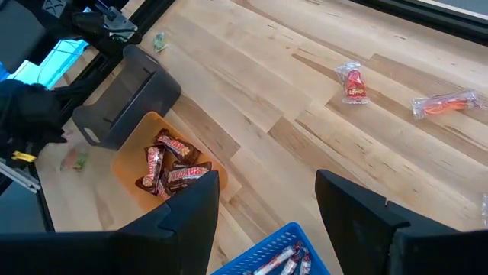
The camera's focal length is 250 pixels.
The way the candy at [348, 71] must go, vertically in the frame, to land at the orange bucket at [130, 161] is down.
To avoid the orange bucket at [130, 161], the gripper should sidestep right.
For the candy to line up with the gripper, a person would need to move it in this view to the left.
